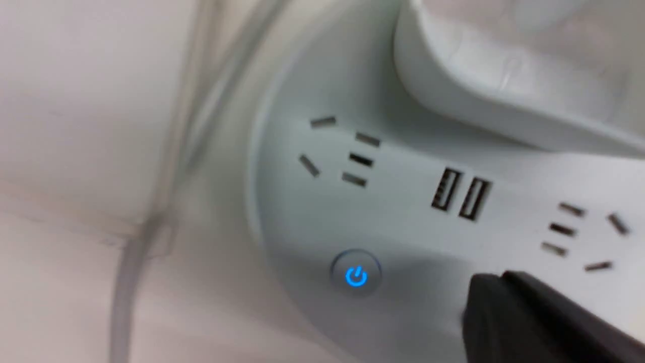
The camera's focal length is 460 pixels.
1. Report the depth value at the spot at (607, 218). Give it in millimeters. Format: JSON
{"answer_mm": 136}
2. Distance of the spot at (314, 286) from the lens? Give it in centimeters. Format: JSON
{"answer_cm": 14.6}
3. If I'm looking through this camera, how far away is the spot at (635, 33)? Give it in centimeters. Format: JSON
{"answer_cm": 12.8}
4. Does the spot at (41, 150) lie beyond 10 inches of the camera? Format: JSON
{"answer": false}
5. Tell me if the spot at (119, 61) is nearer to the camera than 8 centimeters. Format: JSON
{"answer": false}
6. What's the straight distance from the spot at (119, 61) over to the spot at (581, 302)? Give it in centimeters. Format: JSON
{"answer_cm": 15.6}
